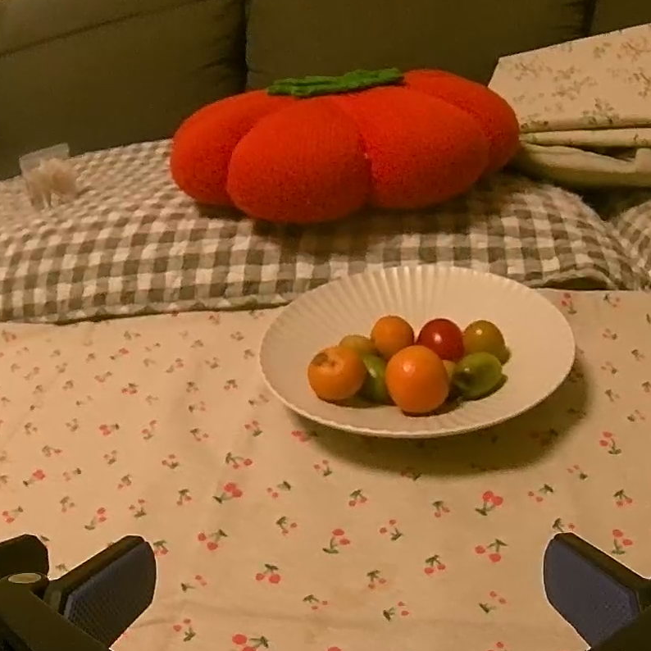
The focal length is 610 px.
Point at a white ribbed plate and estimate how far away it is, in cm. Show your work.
Position in the image: (540, 328)
Edges: (260, 364), (573, 340)
Span in the image = sqrt((573 - 260)**2 + (364 - 340)**2) = 314 px
Physical span ~ 21.0 cm
Depth = focal length * physical span / span in the image = 610 * 21.0 / 314 = 40.8 cm
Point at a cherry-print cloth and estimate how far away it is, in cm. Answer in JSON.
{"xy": [433, 531], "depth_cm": 32.0}
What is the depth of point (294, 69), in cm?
92.2
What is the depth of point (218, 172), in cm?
52.9
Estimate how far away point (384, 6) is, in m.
0.854
